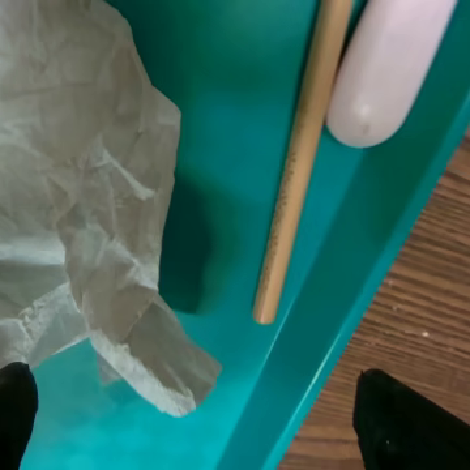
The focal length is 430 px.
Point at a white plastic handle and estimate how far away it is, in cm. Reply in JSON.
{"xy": [397, 38], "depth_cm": 10.3}
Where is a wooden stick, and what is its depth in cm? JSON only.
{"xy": [278, 255], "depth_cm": 13.3}
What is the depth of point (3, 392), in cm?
8.0
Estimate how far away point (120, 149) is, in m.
0.10
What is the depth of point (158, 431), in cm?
17.2
